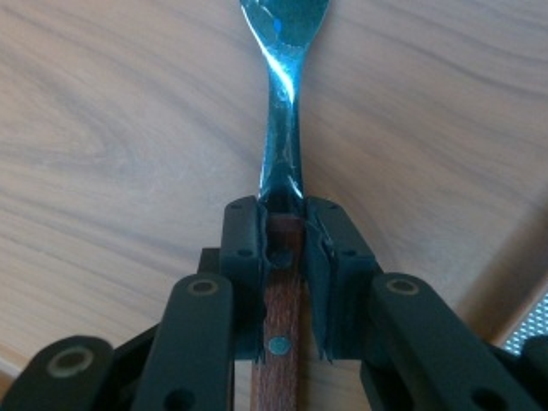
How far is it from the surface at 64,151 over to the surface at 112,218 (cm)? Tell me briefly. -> That's roughly 2.8cm.
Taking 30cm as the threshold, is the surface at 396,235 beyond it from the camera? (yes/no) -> no
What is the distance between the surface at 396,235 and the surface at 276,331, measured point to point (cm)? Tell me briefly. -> Approximately 4.7cm.
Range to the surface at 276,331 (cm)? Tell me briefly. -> 9.6cm or so.
